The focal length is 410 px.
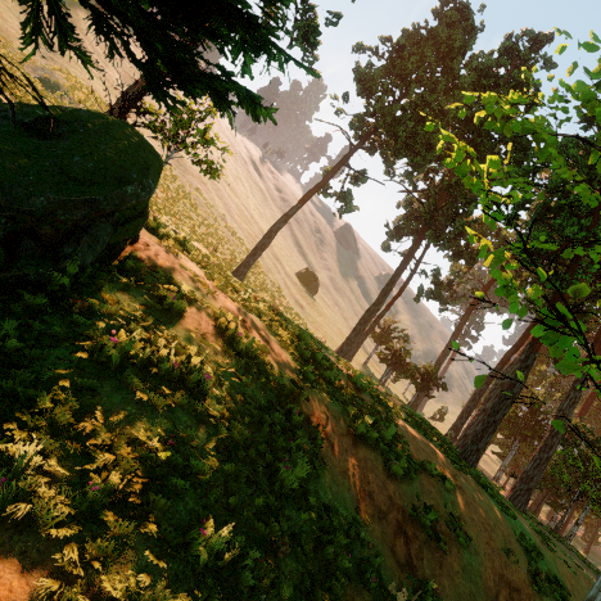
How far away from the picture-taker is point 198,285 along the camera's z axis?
10262 millimetres

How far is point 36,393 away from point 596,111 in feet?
30.4

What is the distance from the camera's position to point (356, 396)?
42.5ft

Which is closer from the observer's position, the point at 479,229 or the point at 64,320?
the point at 64,320

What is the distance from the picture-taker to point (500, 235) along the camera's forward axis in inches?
1673

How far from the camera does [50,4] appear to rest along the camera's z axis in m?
3.32

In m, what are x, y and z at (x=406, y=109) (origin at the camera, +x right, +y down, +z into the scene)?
(6.55, -11.76, 24.30)

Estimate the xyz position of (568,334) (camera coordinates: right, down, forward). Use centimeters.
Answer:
(346, 43, 512)

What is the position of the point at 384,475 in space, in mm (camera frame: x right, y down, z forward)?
(2149, 4391, 10492)

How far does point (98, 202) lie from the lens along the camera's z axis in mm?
7079

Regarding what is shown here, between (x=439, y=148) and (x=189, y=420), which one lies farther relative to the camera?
(x=189, y=420)

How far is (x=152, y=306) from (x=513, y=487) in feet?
81.8

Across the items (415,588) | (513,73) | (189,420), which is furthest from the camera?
(513,73)

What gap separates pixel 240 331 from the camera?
943 cm

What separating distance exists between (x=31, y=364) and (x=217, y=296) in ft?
17.6

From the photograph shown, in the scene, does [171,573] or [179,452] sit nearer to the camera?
[171,573]

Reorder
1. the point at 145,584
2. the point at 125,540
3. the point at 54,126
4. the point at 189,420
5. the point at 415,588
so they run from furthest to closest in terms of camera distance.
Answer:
1. the point at 415,588
2. the point at 54,126
3. the point at 189,420
4. the point at 125,540
5. the point at 145,584

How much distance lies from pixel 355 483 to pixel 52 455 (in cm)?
643

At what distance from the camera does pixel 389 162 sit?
2938 centimetres

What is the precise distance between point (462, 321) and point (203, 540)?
41158 millimetres

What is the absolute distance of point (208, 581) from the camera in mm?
4696

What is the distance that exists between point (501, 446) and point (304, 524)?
161ft

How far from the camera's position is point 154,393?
20.4 feet
